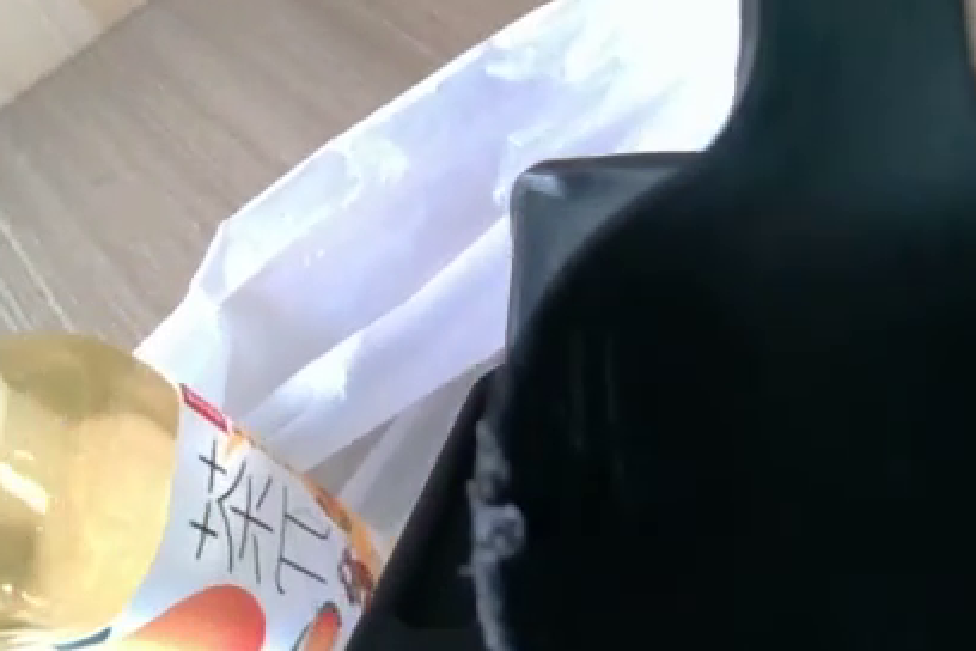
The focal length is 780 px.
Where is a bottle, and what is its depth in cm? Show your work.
Position in the image: (58, 510)
Edges: (38, 646), (115, 349)
Apparent size = √((115 - 38)² + (646 - 349)²) = 307 px
True size ≈ 5.8 cm
Distance = focal length × true size / apparent size = 780 × 5.8 / 307 = 14.7 cm
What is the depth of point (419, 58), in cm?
39.1
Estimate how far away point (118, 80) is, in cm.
42.5
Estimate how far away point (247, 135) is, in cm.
38.7
